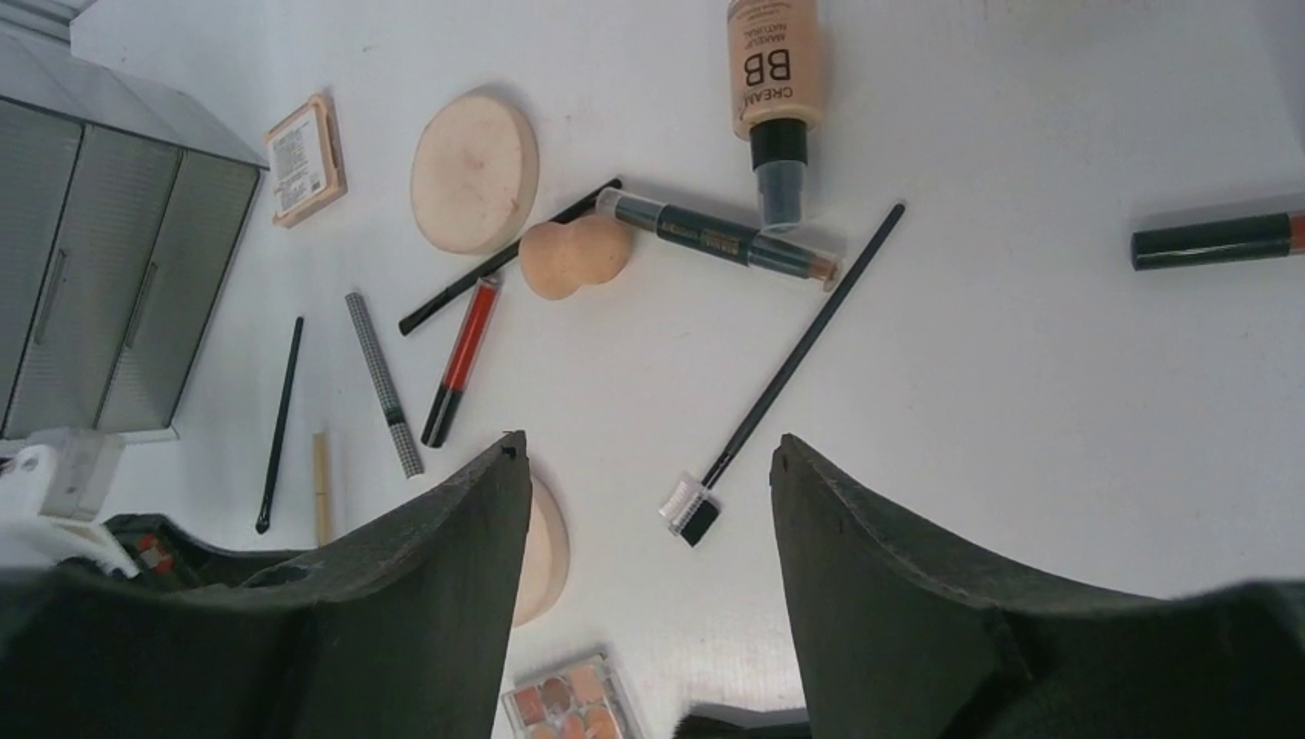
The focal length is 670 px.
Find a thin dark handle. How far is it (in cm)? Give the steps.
Location: (750, 424)
Edge pixels: (706, 486), (903, 203)
Apparent size = sqrt((903 - 706)**2 + (486 - 203)**2) = 345 px
True size ~ 14.8 cm
Depth = focal length * true size / apparent size = 670 * 14.8 / 345 = 28.7 cm
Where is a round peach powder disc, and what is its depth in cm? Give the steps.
Location: (477, 150)
Edge pixels: (474, 93), (474, 253)
Apparent size = 253 - 93 = 160 px
True size ~ 9.0 cm
Depth = focal length * true size / apparent size = 670 * 9.0 / 160 = 37.7 cm
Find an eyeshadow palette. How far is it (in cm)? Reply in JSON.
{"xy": [568, 707], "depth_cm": 34.3}
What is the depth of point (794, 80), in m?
0.257
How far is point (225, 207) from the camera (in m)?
0.478
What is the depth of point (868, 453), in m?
0.273
